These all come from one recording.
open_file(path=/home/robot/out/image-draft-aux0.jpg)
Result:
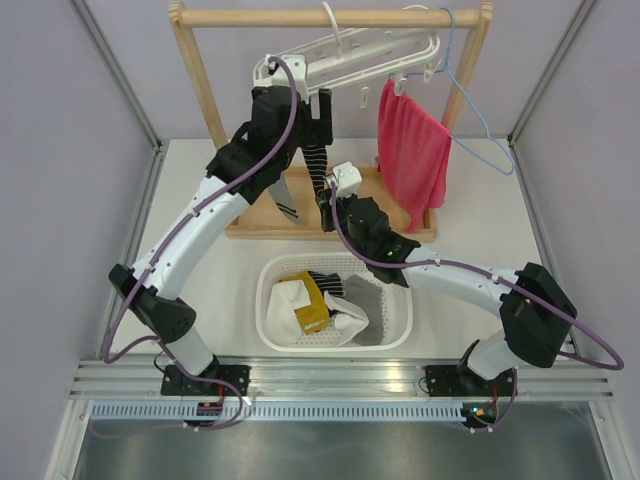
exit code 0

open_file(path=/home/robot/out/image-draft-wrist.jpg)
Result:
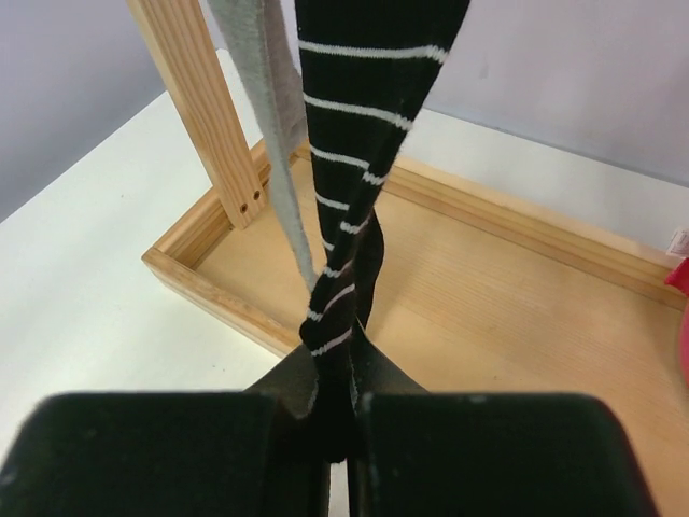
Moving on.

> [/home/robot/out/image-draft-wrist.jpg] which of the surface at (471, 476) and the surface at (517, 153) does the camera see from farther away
The surface at (517, 153)
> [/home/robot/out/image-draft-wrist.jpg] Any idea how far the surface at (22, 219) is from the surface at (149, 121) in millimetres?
Approx. 208 mm
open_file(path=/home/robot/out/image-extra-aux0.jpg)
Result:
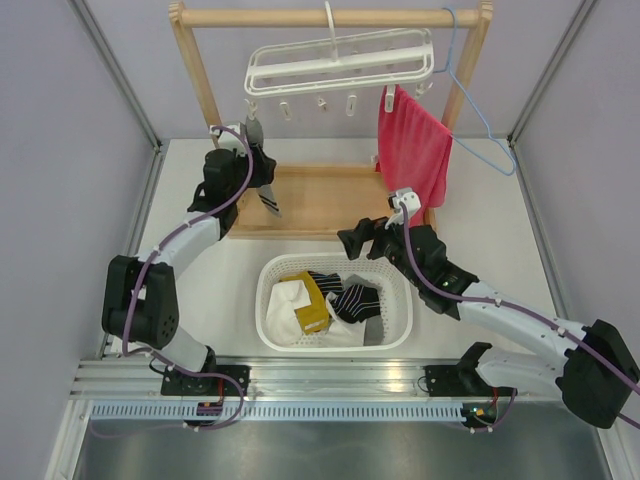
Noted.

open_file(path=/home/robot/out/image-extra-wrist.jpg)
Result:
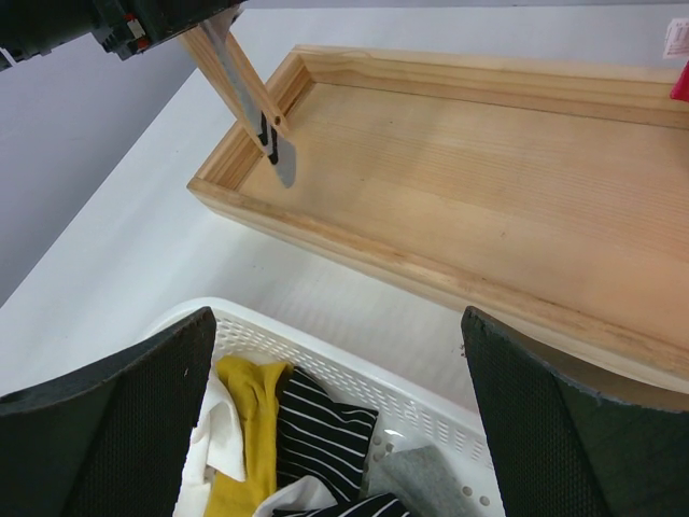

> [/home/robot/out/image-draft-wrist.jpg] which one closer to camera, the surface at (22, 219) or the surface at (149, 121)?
The surface at (22, 219)
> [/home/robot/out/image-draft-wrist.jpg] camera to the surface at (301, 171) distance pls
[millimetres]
Approx. 509 mm
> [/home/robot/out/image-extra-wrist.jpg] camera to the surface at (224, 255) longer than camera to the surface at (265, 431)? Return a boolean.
True
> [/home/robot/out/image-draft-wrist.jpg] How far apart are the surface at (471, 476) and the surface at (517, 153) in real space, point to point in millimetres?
Approx. 540 mm
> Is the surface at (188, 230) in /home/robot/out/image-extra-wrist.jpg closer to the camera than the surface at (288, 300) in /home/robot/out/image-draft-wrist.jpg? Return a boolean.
False
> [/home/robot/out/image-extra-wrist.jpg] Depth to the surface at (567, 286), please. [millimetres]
Approx. 322 mm
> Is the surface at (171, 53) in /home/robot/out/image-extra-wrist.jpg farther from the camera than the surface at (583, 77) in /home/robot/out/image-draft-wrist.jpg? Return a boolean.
True
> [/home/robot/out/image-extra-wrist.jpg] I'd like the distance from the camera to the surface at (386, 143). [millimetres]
Approx. 460 mm
